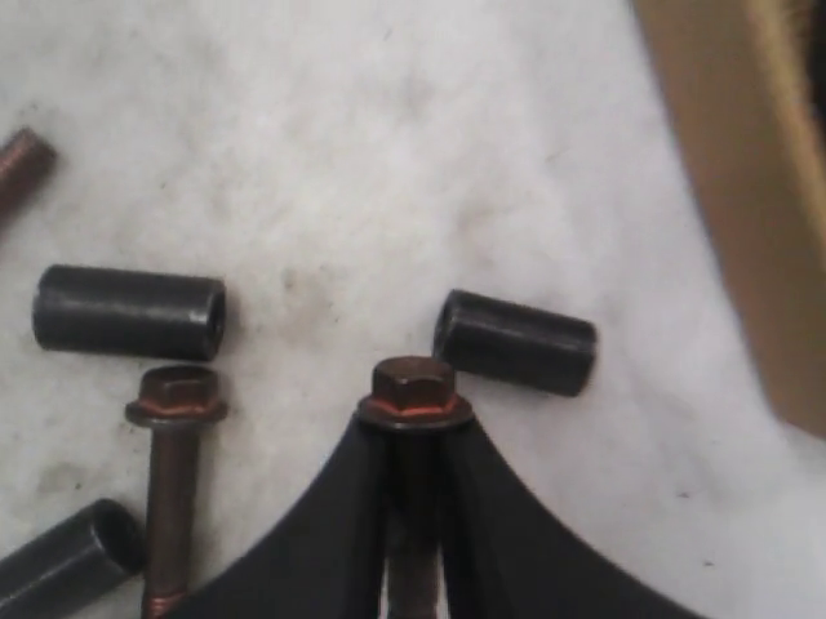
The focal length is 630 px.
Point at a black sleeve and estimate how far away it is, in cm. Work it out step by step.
Location: (515, 342)
Opposite edges: (506, 382), (524, 306)
Apparent span = sqrt((524 - 506)^2 + (382 - 306)^2) = 78 px
True span ≈ 1.7 cm
Depth = focal length * true span / apparent span = 630 * 1.7 / 78 = 13.7 cm
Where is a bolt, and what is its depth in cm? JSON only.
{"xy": [416, 390], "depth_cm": 10.7}
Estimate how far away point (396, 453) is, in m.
0.105
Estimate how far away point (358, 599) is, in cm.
6.2
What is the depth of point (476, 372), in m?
0.139
